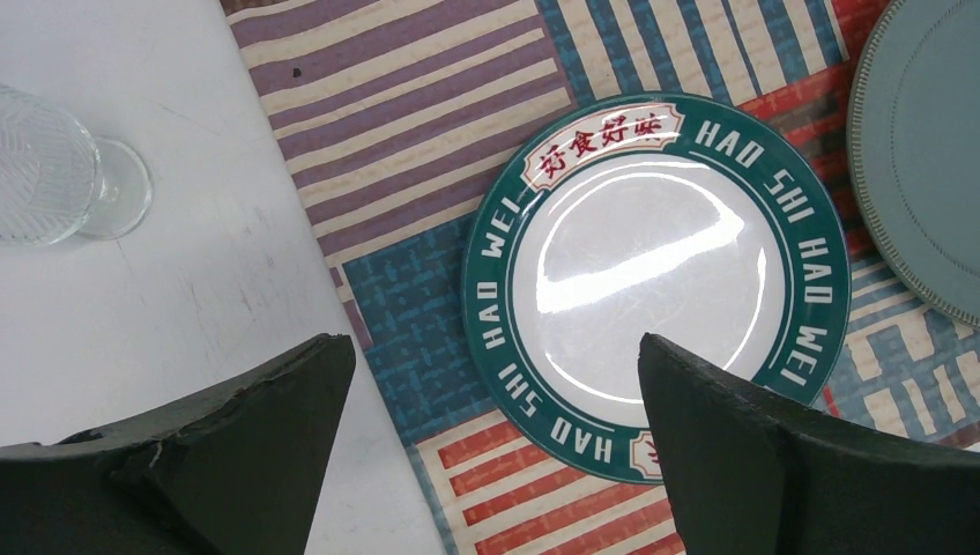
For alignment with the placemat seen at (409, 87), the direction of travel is left.
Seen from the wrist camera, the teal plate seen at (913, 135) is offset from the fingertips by 23 centimeters right.
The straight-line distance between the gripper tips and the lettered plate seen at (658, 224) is 16 centimeters.
